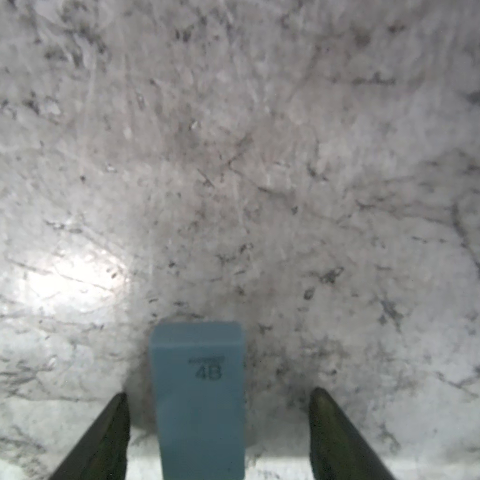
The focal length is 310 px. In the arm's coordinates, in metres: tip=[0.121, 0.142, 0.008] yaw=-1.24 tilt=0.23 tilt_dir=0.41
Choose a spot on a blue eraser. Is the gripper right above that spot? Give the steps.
Blue eraser: at (198, 402)
Spot straight below the gripper: (222, 412)
Gap right in the image ≈ -0.007 m
Gap up in the image ≈ 0.011 m
Image right, in the arm's axes = (cos(yaw), sin(yaw)) = (cos(-1.24), sin(-1.24)) = (0.325, -0.946)
Image up, in the arm's axes = (-sin(yaw), cos(yaw)) = (0.946, 0.325)
Move = gap right · image right + gap up · image up = -0.007 · (0.325, -0.946) + 0.011 · (0.946, 0.325) = (0.008, 0.010) m
New position = tip + move = (0.121, 0.142) + (0.008, 0.010) = (0.129, 0.152) m
Distance to move = √(0.008² + 0.010²) = 0.013 m
Lined up (within 0.02 m)? 0.013 < 0.02, so yes
